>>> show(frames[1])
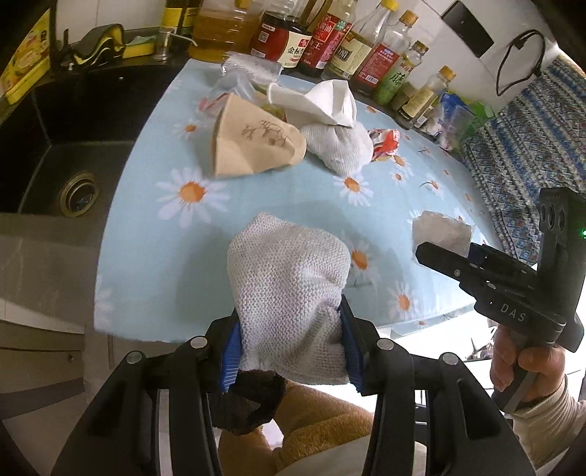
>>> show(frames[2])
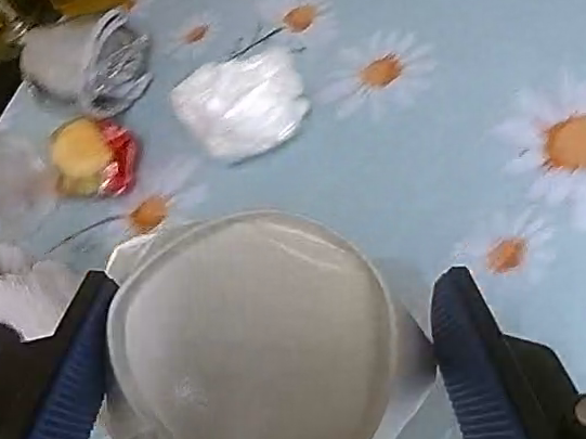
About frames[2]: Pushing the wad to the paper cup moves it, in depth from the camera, closer
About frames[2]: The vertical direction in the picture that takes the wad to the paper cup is down.
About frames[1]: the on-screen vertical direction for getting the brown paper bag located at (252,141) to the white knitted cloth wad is down
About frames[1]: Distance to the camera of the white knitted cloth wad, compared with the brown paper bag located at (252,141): closer.
